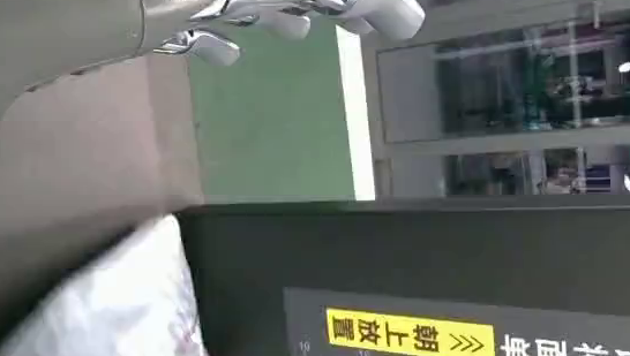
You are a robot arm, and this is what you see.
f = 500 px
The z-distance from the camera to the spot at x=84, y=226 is 0.28 m.
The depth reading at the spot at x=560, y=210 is 0.23 m.
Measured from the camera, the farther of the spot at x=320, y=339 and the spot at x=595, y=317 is the spot at x=320, y=339.
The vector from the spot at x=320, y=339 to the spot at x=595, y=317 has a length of 0.14 m.
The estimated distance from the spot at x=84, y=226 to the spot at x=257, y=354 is 0.13 m.
